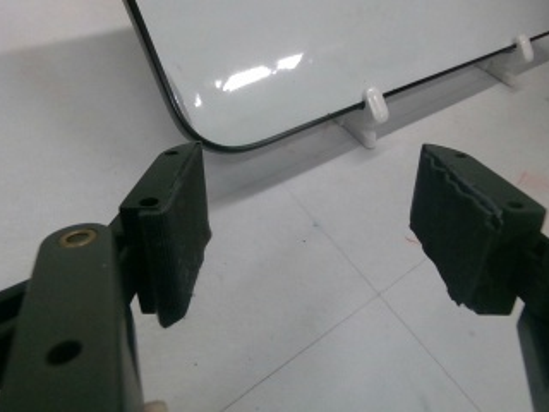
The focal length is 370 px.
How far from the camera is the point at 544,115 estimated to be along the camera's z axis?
0.979 feet

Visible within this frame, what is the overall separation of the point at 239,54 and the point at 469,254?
0.156m

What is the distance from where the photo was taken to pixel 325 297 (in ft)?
0.600

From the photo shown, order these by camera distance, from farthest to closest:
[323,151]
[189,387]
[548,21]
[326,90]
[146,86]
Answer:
1. [548,21]
2. [146,86]
3. [323,151]
4. [326,90]
5. [189,387]

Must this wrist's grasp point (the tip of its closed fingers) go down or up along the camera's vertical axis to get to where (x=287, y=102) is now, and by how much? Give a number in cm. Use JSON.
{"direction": "up", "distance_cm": 5.3}

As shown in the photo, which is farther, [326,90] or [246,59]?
[326,90]

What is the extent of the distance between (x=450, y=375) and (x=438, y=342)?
0.015 m

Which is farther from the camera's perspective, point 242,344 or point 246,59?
point 246,59

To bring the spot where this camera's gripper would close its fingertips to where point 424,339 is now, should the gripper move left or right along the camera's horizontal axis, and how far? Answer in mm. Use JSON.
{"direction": "right", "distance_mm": 63}

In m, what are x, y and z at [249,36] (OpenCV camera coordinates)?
(-0.013, -0.090, 0.197)

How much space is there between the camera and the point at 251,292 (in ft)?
0.591

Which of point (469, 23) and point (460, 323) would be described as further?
point (469, 23)

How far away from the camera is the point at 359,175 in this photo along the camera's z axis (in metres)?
0.235

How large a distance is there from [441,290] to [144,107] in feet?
0.709

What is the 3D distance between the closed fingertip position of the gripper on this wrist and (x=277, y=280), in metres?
0.089

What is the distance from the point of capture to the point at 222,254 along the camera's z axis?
7.51 inches

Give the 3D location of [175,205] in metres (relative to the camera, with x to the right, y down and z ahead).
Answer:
(-0.022, 0.000, 0.084)

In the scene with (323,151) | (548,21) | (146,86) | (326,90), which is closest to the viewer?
(326,90)

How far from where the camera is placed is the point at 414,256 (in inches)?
7.98

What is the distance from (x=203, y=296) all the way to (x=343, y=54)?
16.1 centimetres

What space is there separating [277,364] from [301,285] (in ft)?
0.130

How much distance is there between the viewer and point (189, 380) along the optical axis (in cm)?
15.4

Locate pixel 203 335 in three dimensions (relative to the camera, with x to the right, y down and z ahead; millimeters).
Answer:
(-31, 57, 166)

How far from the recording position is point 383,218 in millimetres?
216

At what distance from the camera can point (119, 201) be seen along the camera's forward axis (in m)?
0.205

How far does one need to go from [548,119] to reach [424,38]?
13.7 cm

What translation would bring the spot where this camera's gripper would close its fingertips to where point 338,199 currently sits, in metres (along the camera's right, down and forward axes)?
(0.030, 0.001, 0.114)
